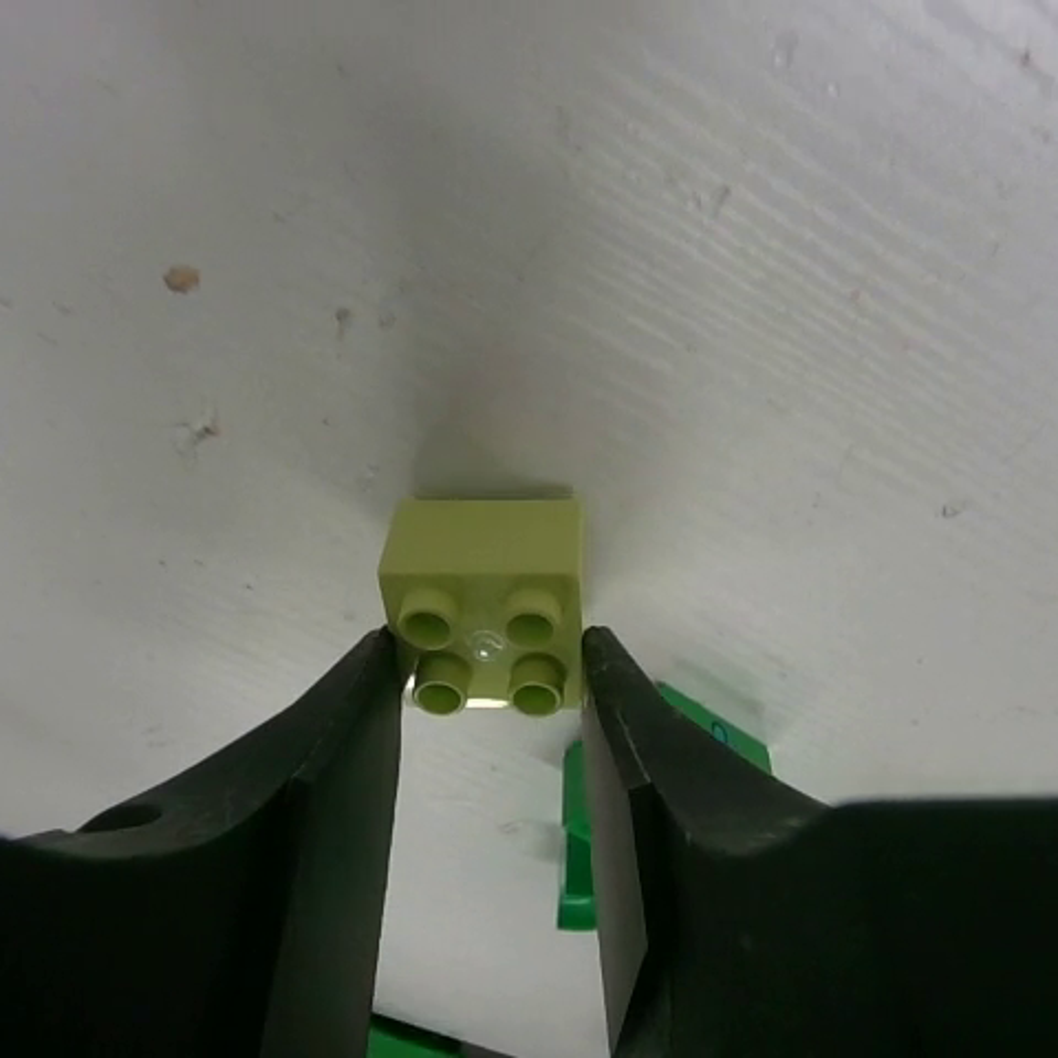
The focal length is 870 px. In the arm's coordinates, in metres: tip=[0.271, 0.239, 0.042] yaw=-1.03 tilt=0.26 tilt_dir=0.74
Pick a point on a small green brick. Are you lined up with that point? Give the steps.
Small green brick: at (479, 574)
Going straight down, the gripper lands at: (493, 647)
Gap right in the picture ~ -0.002 m
Gap up in the picture ~ 0.021 m
Picture right, in the arm's axes = (cos(yaw), sin(yaw)) = (cos(-1.03), sin(-1.03)) = (0.515, -0.857)
Picture up, in the arm's axes = (-sin(yaw), cos(yaw)) = (0.857, 0.515)
Move = gap right * picture right + gap up * picture up = -0.002 * (0.515, -0.857) + 0.021 * (0.857, 0.515) = (0.017, 0.013) m
Goal = tip + move = (0.271, 0.239) + (0.017, 0.013) = (0.288, 0.252) m
Length of the move = sqrt(0.017**2 + 0.013**2) = 0.021 m
Lined up (within 0.02 m)? 0.021 >= 0.02, so no
